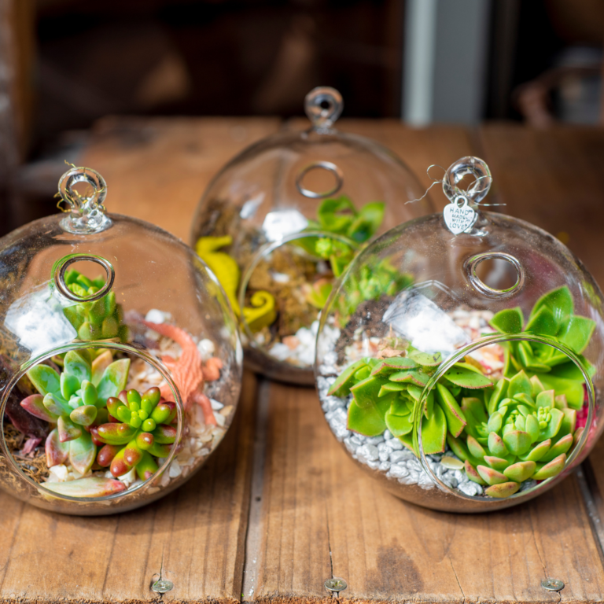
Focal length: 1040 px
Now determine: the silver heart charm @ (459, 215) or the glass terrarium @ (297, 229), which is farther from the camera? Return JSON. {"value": "glass terrarium"}
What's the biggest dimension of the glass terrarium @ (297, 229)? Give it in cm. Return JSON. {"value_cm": 12.8}
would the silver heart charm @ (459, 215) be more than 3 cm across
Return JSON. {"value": false}
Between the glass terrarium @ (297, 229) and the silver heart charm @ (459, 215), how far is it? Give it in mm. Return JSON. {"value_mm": 101}
